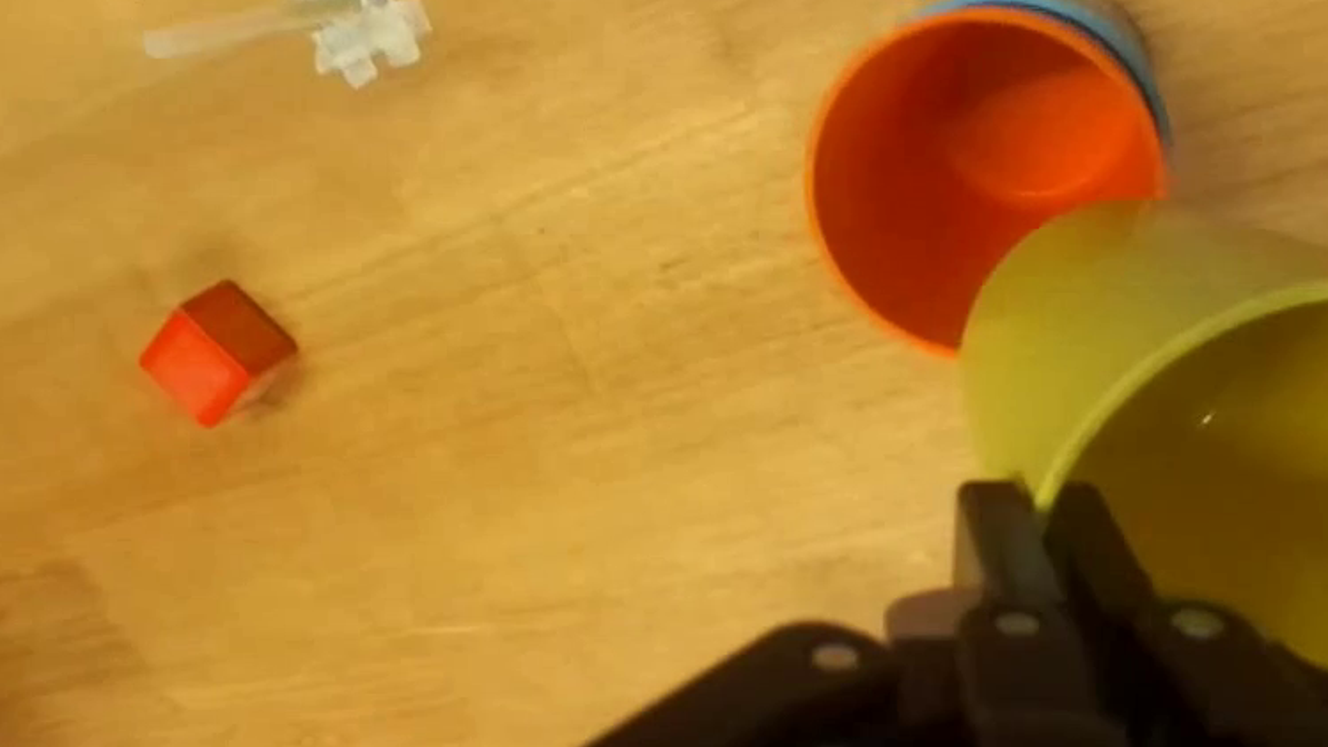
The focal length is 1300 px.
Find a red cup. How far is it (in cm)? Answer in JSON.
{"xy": [984, 123], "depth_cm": 35.9}
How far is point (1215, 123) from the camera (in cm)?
35.8
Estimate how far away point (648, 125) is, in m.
0.41
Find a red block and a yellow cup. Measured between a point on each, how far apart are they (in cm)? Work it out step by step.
Red block: at (220, 348), depth ≈ 47.1 cm
Yellow cup: at (1323, 428), depth ≈ 21.6 cm
Gap in the image plane ≈ 29.6 cm
Depth gap = 47.1 - 21.6 = 25.5 cm
Total distance = √(gap in the image plane² + depth gap²) = √(29.6² + 25.5²) = 39.1 cm
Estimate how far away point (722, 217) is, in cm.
41.7
